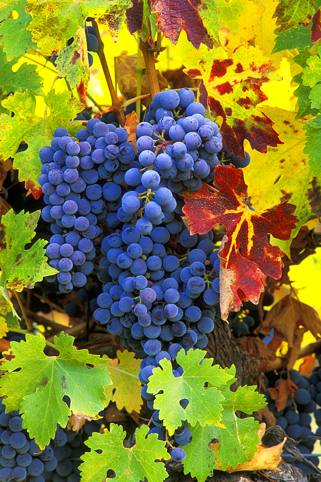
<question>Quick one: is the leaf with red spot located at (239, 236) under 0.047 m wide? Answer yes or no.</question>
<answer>No.</answer>
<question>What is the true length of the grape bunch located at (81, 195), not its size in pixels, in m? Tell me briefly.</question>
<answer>Probably 0.140 m.</answer>
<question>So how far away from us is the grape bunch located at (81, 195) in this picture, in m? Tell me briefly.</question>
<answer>Estimated at 0.462 m.</answer>
